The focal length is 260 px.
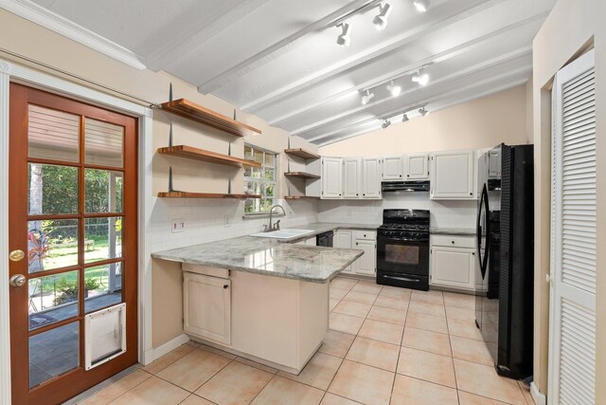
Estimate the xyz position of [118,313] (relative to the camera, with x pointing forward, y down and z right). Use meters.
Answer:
(2.03, 0.87, -1.45)

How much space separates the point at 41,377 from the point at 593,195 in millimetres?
3292

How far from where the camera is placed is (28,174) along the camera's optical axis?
1552 mm

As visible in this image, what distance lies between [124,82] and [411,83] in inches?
119

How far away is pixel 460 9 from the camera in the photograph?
199cm

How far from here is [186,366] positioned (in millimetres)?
2135

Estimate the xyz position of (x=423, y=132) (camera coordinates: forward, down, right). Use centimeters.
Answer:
(452, -122, 211)

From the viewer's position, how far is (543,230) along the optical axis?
5.50ft

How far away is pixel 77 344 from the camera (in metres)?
1.81

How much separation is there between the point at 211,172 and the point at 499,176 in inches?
104

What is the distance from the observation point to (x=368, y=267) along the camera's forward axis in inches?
171

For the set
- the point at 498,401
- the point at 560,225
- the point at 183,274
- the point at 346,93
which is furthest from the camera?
the point at 346,93

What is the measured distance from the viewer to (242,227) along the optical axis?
10.6 feet

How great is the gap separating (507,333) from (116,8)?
347 centimetres

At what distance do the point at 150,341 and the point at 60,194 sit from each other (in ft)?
4.43

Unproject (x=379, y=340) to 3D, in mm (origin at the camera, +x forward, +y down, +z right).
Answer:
(2529, 1352, 745)

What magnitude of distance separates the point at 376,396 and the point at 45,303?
7.47ft

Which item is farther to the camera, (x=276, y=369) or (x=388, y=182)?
(x=388, y=182)

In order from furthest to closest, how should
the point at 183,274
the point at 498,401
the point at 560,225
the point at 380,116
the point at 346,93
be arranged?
1. the point at 380,116
2. the point at 346,93
3. the point at 183,274
4. the point at 498,401
5. the point at 560,225

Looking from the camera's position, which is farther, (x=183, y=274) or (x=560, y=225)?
(x=183, y=274)

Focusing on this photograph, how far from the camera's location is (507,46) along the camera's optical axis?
8.92 feet

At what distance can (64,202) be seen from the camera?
1.71 metres

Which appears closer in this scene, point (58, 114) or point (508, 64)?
point (58, 114)
